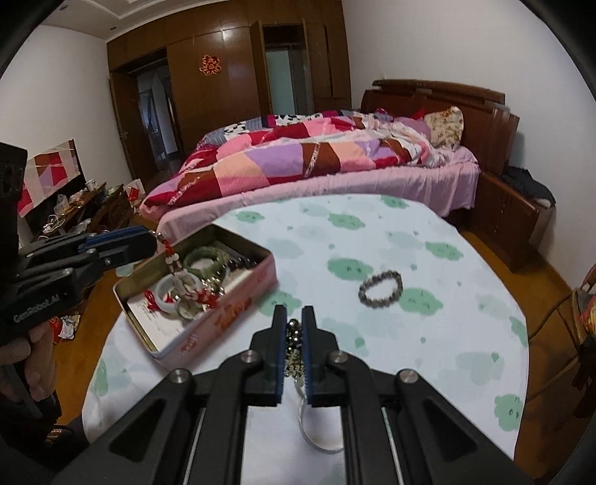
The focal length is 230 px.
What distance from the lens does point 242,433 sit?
0.163 feet

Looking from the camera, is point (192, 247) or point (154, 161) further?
point (154, 161)

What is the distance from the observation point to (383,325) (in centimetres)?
24.2

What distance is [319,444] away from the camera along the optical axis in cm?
14.8

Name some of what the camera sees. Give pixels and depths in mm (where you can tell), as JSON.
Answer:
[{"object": "tin box", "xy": [238, 310], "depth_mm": 269}, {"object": "gold bead chain", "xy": [292, 354]}, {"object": "grey bead bracelet", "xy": [381, 288]}, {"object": "cloud-patterned tablecloth", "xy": [447, 336], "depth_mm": 207}, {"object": "thin metal ring", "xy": [317, 433]}, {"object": "white bangle", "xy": [168, 295]}]

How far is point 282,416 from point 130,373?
7.49 inches

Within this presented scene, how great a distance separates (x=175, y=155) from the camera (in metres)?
3.949

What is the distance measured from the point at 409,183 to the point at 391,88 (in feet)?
5.814

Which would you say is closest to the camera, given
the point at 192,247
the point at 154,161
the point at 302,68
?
the point at 192,247

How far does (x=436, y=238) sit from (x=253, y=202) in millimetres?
729

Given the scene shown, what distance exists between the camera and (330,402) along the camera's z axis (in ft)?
0.217

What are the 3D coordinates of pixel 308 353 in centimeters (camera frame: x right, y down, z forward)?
(0.7, 3.8, 8.2)

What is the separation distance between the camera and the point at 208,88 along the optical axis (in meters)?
2.386

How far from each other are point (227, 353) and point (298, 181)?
851mm

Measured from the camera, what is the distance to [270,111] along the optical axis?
8.717 feet

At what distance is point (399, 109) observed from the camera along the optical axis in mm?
1743

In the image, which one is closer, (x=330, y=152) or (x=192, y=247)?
(x=192, y=247)

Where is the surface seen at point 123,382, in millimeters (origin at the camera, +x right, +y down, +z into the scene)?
(-204, 155, 188)
